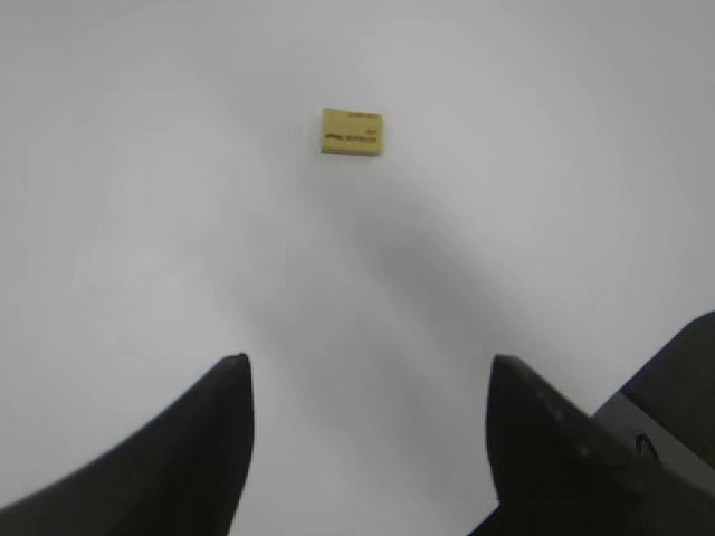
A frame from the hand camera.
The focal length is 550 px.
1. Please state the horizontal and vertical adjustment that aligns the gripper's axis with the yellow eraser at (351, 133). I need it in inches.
left 0.3 inches and up 1.1 inches
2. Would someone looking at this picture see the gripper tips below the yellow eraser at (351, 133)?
yes
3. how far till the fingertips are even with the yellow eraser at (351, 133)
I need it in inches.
7.6 inches
